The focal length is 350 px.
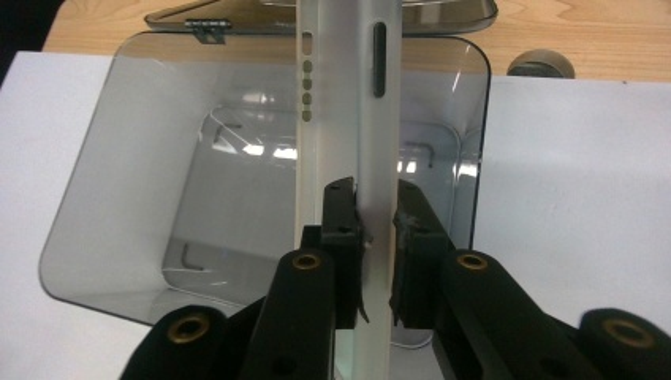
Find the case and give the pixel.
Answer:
(348,119)

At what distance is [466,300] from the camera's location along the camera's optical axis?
6.1 cm

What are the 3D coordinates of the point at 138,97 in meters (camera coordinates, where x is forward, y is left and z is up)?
(0.242, 0.139, 0.065)

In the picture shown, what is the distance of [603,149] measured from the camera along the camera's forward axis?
0.23m

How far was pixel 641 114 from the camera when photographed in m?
0.23

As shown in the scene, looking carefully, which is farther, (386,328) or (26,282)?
(26,282)

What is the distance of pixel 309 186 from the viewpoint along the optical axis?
17.3 cm

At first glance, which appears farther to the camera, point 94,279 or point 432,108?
point 432,108

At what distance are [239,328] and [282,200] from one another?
0.22 meters

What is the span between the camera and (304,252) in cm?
7.6

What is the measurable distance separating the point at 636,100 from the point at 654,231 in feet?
0.30

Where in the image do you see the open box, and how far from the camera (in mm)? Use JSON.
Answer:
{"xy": [159, 173], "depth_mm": 273}

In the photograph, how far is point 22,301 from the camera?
1.019 ft

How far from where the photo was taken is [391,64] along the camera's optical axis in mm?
81

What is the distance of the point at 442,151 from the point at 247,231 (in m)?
0.17

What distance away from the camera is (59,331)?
0.29 meters

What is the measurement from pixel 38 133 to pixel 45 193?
0.07 m

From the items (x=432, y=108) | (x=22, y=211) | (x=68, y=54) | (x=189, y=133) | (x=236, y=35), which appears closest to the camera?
(x=236, y=35)

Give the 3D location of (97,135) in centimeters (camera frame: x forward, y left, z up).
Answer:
(21.6, 15.0, 3.4)
